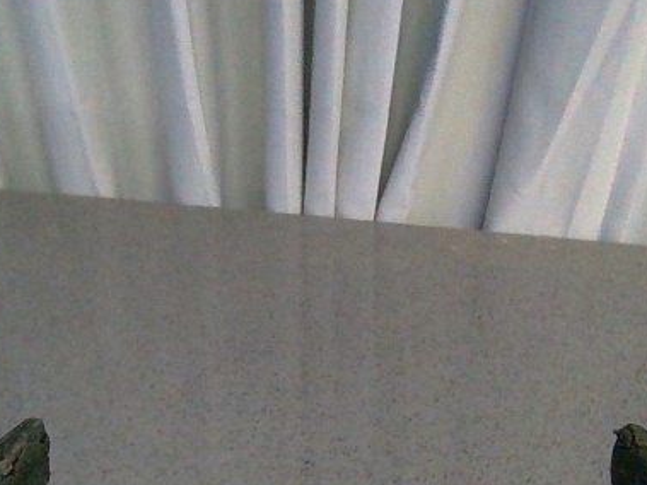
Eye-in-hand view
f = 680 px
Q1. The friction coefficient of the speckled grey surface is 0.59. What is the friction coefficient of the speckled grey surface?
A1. 0.59

Q2. What's the depth of the surface at (562, 62) in this frame? Round it.
A2. Looks like 55 centimetres.

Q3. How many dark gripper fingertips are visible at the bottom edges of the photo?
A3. Two

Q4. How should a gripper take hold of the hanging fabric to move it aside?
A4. Pinch a fold gently and slide it sideways

Q5. What's the camera's distance to the white pleated curtain near (292, 26)? Round it.
A5. Estimated at 59 centimetres.

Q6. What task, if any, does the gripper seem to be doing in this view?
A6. None apparent; nothing is being held

Q7. What is the distance between the camera and the surface at (553, 477)? Round it.
A7. 39 centimetres.

Q8. Estimate the distance between the camera and the surface at (26, 26). Round it.
A8. Approximately 66 centimetres.

